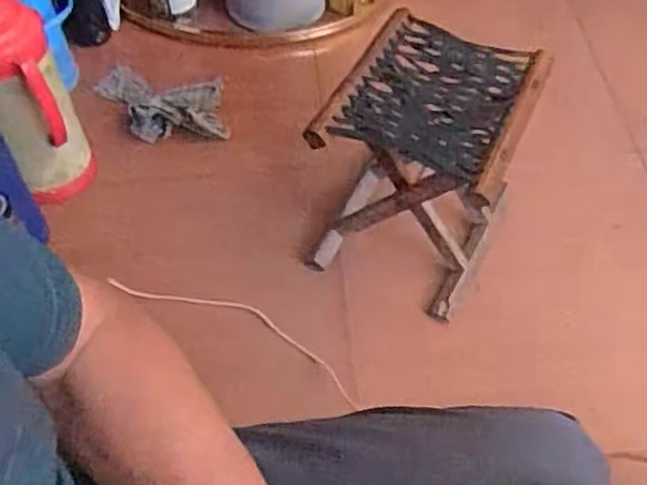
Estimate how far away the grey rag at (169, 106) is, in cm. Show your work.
Edge pixels: (95, 91), (220, 109)
Physical size ≈ 24.3 cm
Apparent size = √((220 - 95)² + (109 - 91)²) = 126 px
Focal length ≈ 710 px
Depth = focal length × physical size / apparent size = 710 × 24.3 / 126 = 136.9 cm
